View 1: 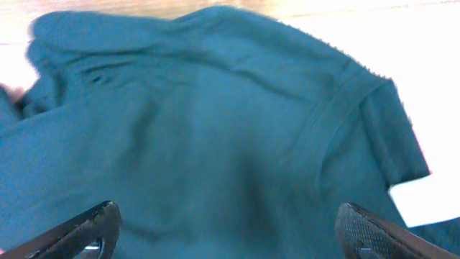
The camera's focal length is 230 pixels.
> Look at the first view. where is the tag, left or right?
Right.
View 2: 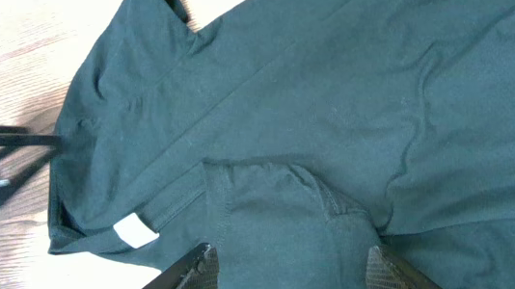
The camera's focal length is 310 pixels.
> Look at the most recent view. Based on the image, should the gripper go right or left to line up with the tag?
Left.
